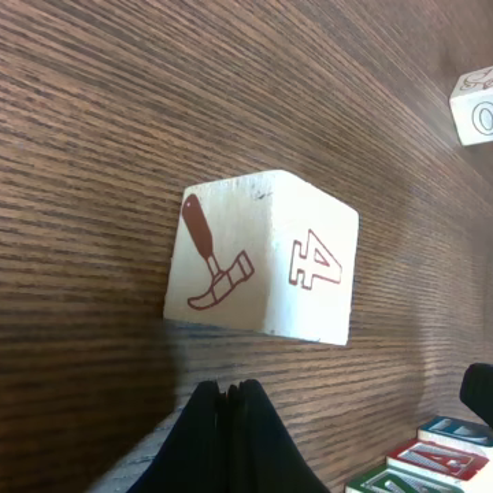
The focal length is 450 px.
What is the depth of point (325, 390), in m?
0.143
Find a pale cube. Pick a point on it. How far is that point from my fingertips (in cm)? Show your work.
Where the fingertips would meet: pixel (227, 404), depth ≈ 9.5 cm
Pale cube: pixel (260, 280), depth ≈ 8.1 cm
Ahead = object depth - fingertip depth = 8.1 - 9.5 = -1.4 cm
Right of the fingertips ≈ 0.6 cm
Down from the fingertips ≈ -2.8 cm
Straight-line distance = √(ahead² + right² + down²) = √((-1.4)² + 0.6² + (-2.8)²) = 3.2 cm
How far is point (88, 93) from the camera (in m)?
0.088
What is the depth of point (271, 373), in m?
0.125
